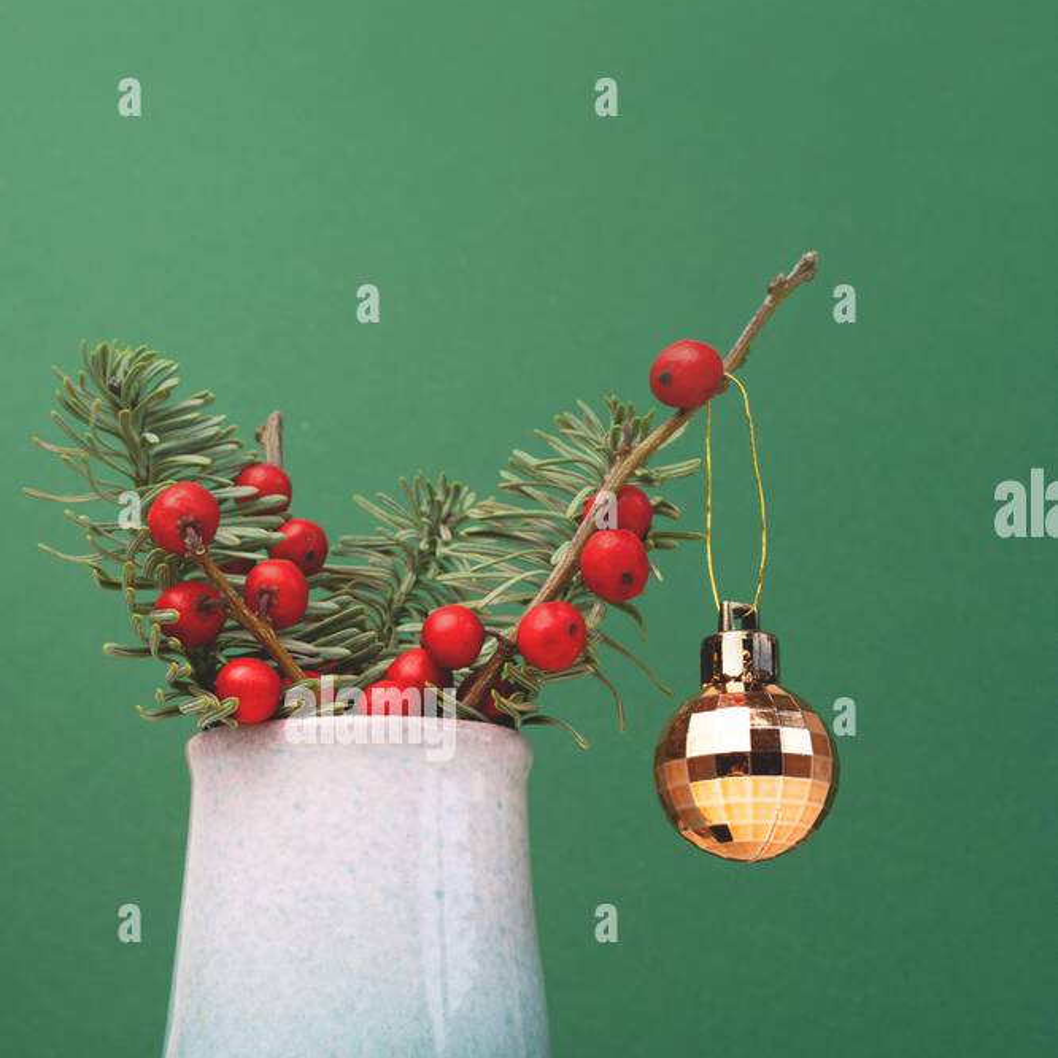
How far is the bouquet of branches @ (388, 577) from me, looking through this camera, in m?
I'd estimate 0.610 m.
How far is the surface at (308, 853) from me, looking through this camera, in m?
I'd estimate 0.563 m.
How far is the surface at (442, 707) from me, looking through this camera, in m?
I'd estimate 0.572 m.
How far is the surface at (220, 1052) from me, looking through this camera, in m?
I'd estimate 0.567 m.
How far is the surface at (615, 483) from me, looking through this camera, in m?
I'd estimate 0.581 m.
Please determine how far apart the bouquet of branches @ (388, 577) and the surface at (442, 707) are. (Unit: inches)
Around 1.9 in.
